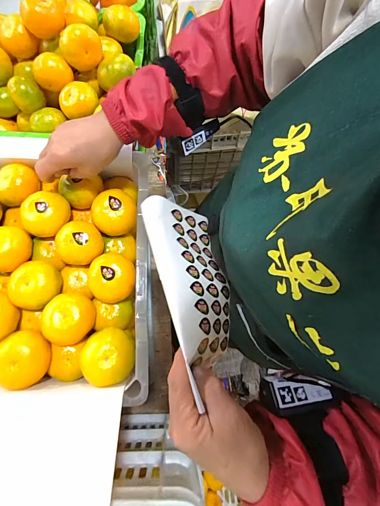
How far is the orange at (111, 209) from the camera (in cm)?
42.0
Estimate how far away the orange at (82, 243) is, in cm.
40.4
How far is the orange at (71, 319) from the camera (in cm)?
37.5
